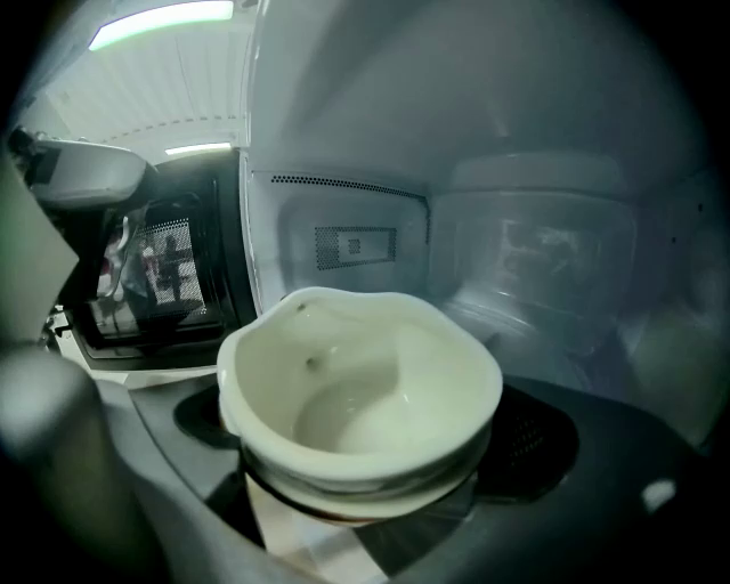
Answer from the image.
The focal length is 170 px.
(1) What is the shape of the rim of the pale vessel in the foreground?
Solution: Rounded with a wavy edge
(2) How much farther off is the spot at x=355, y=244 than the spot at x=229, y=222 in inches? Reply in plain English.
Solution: Looks like 3.9 in.
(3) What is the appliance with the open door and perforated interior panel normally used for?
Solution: Heating food and drinks
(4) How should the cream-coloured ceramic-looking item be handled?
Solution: Grip it gently and keep it upright
